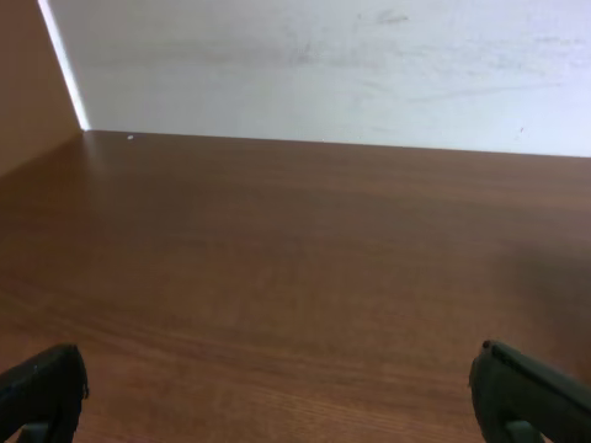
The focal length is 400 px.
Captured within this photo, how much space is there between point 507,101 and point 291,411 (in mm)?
488

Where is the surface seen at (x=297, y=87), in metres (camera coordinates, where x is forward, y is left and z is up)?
(0.586, -0.002, 0.196)

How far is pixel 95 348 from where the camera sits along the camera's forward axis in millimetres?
294

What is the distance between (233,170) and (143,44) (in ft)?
0.839

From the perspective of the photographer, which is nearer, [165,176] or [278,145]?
[165,176]

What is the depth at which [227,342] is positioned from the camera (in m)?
0.296

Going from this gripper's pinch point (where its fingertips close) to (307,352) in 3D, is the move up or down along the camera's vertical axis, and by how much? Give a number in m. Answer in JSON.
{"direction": "down", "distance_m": 0.060}

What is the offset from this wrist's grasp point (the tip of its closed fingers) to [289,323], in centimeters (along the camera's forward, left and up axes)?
(21.6, 0.1, -4.5)

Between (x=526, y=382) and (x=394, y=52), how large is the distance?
1.734ft

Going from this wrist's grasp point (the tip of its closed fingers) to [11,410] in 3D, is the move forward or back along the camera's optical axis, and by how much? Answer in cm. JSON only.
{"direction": "back", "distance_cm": 2.6}

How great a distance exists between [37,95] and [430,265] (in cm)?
63.6

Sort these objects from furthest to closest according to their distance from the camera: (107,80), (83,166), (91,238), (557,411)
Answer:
1. (107,80)
2. (83,166)
3. (91,238)
4. (557,411)

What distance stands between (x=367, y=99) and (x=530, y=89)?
0.679ft

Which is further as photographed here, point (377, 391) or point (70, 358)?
point (377, 391)

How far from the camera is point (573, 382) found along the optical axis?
7.1cm

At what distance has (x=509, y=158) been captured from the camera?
0.551m

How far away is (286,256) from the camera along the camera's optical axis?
383 mm

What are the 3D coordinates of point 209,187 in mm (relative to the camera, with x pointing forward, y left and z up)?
(509, 110, 43)

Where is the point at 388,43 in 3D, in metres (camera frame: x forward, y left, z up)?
(0.527, -0.122, 0.234)

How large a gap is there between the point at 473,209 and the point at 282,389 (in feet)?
0.976

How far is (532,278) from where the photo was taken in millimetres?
345

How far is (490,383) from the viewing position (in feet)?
0.291

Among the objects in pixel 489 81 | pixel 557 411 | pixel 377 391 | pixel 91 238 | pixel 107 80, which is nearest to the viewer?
pixel 557 411

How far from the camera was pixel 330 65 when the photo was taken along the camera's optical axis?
558mm

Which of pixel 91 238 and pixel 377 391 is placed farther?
pixel 91 238

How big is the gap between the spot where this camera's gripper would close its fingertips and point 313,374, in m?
0.190

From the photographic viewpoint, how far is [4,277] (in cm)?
36.9
